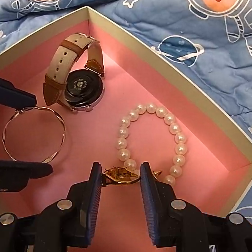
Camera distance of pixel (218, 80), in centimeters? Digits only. 17.8
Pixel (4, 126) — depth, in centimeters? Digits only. 15.3
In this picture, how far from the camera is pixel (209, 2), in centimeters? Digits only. 13.9
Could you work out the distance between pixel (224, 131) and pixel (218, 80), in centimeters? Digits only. 7.5
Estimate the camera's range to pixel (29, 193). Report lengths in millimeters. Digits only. 134
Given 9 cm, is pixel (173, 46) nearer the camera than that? no
